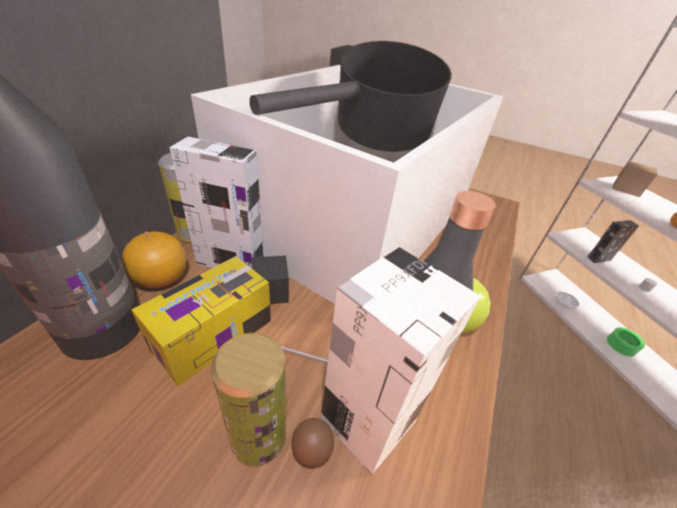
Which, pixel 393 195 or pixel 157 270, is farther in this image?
pixel 157 270

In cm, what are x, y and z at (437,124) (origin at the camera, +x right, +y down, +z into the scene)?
(19.1, -25.2, 65.6)

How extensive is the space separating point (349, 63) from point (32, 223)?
481 millimetres

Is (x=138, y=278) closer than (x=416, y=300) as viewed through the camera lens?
No

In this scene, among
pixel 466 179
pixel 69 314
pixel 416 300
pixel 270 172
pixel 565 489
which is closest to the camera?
pixel 416 300

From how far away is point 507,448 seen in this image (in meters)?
1.023

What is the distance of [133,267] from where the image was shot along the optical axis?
0.423 metres

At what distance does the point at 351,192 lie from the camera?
0.360 metres

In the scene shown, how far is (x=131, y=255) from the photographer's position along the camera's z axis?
1.389 feet

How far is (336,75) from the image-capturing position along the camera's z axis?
64.3cm

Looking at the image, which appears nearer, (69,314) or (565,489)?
(69,314)

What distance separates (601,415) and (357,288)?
135.6 centimetres

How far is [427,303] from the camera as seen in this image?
22.3 centimetres

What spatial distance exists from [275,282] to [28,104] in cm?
28.1

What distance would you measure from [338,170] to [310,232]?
0.332 ft

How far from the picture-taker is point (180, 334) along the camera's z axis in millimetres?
330

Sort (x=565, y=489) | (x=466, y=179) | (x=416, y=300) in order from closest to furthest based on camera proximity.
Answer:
(x=416, y=300), (x=466, y=179), (x=565, y=489)

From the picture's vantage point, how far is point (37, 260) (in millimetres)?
287

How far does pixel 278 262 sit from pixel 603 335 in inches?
60.00

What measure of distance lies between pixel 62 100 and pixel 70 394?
53.8cm

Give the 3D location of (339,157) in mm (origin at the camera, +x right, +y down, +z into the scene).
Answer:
(1, -99, 347)

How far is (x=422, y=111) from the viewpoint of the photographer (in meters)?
0.494

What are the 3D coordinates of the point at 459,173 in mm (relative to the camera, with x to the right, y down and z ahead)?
(200, -132, 556)
